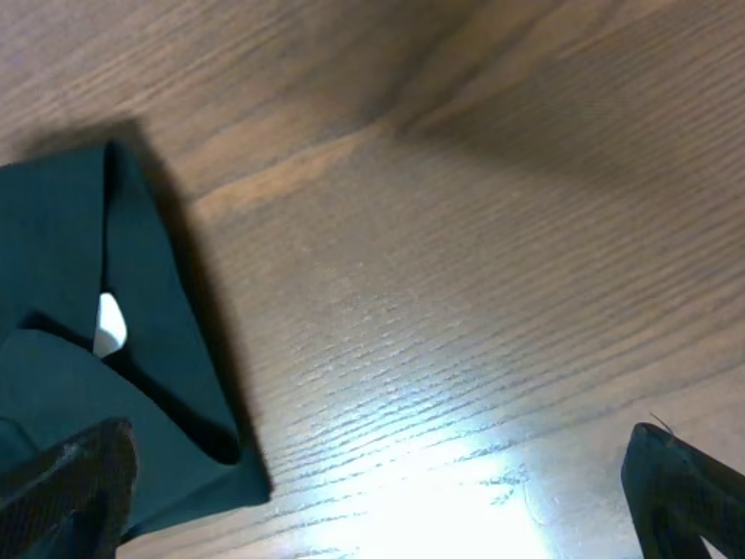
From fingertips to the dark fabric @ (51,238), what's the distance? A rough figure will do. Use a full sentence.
The distance from the fingertips to the dark fabric is 25 centimetres.
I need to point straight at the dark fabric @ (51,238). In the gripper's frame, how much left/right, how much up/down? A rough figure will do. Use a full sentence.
The alignment correction needed for the dark fabric @ (51,238) in the gripper's frame is 18 centimetres to the left and 2 centimetres down.
